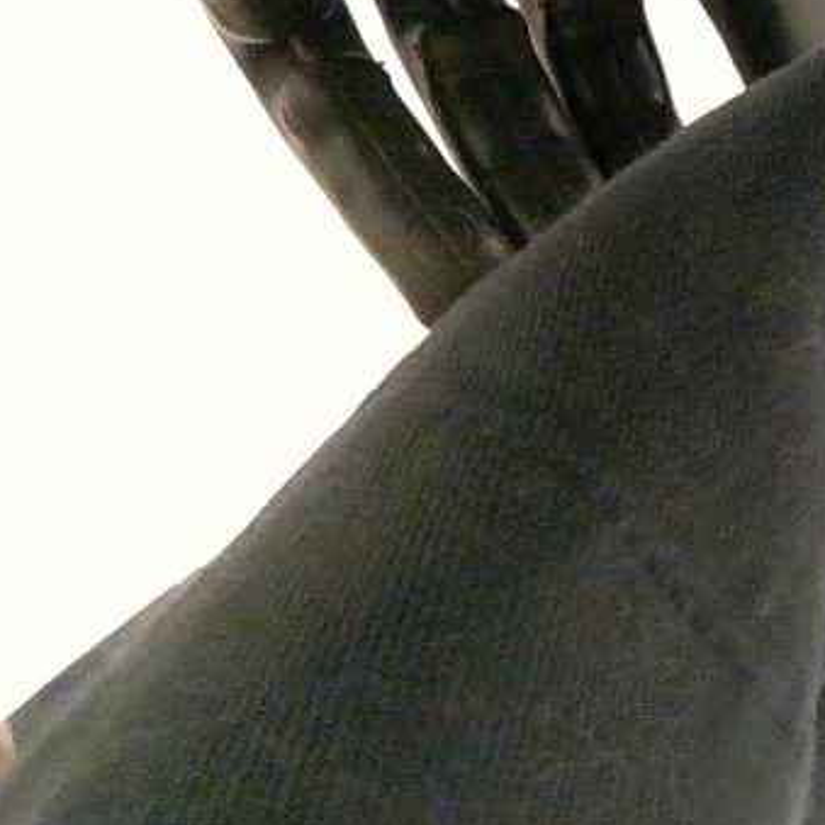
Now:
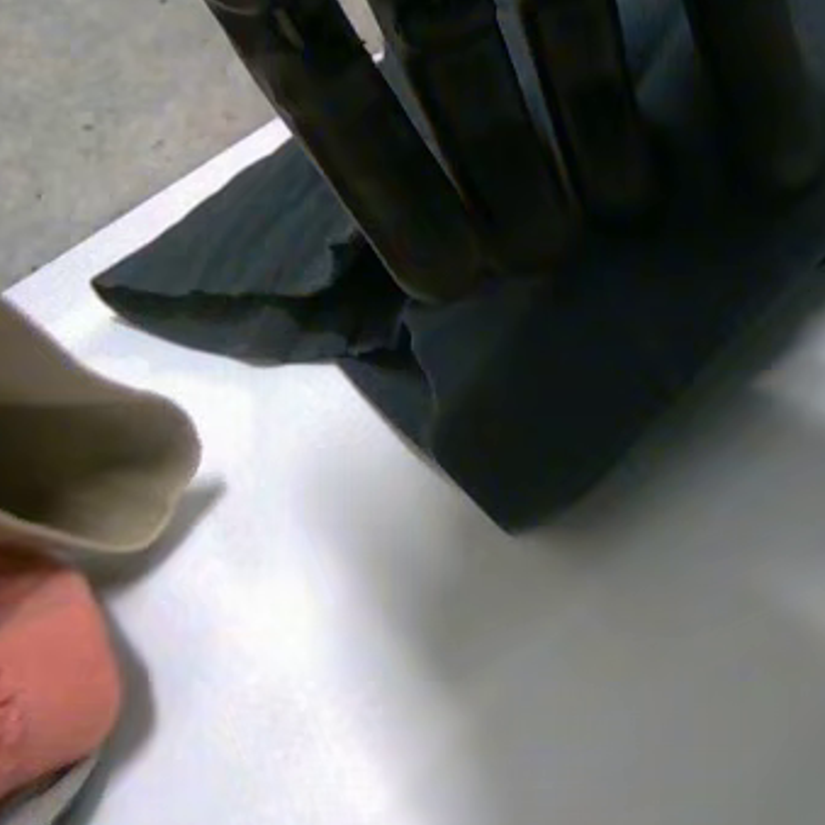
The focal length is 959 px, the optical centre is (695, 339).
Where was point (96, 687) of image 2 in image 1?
out of view
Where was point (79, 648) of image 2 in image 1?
out of view
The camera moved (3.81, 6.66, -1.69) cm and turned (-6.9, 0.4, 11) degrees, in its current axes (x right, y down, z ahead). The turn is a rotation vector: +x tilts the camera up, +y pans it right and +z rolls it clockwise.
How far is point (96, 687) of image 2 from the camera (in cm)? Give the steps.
Same point in image 1: out of view, so can't triangulate
Depth by eye ≈ 16.3 cm
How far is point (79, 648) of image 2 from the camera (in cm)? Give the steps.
Same point in image 1: out of view, so can't triangulate
Depth by eye ≈ 16.7 cm
